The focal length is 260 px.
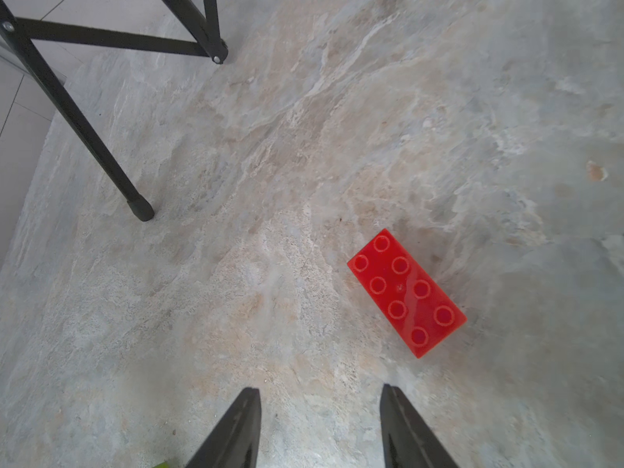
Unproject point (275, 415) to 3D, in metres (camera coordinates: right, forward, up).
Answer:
(-0.025, 0.178, -0.118)

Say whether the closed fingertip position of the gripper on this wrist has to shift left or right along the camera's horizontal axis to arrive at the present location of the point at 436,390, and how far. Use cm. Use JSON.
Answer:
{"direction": "right", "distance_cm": 6.6}

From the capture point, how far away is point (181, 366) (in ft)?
0.751

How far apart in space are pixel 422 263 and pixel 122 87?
1.669ft

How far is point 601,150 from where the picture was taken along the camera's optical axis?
13.5 cm

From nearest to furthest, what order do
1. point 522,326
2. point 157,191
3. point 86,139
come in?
point 522,326 → point 86,139 → point 157,191

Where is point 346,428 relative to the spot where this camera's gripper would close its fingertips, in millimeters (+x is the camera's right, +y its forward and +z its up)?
(18, 63, -56)

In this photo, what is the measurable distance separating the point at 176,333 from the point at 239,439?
20.5 centimetres

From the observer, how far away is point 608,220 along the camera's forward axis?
0.127 metres

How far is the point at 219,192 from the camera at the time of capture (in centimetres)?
26.3

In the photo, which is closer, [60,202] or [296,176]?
[296,176]

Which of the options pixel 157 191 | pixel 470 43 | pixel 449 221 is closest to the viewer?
pixel 449 221

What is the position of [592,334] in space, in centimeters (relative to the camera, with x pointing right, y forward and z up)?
(13.3, 11.8, -4.4)

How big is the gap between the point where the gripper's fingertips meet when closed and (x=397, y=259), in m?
0.082

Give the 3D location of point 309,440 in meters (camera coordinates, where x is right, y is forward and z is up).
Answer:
(-0.002, 0.163, -0.124)

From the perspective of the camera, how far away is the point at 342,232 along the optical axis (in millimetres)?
192

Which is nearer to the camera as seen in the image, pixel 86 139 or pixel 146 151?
pixel 86 139

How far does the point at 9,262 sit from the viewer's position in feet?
1.539

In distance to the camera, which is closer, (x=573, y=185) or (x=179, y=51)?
(x=573, y=185)

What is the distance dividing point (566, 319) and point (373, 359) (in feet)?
0.329

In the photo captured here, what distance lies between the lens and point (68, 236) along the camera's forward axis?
0.391m

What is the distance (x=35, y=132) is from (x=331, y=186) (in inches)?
27.82

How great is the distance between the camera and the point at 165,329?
9.81 inches

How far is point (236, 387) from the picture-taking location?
0.198 m

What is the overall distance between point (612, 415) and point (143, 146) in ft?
1.526

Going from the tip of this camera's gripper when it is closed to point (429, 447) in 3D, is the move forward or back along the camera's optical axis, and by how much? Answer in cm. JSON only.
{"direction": "back", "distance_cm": 3.1}

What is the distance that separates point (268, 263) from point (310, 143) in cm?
10.1
